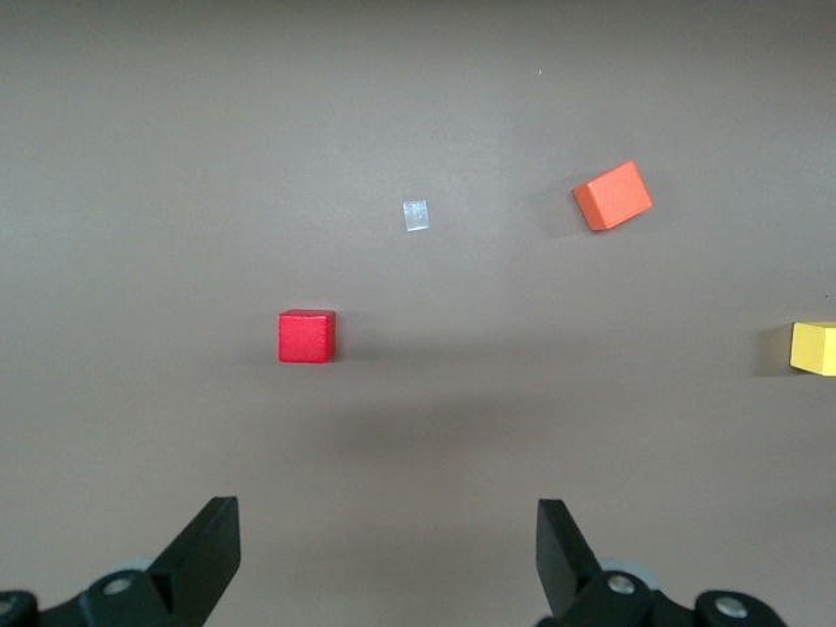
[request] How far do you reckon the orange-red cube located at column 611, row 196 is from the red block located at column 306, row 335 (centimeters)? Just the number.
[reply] 32.1
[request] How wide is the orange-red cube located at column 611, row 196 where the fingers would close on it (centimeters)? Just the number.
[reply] 6.3
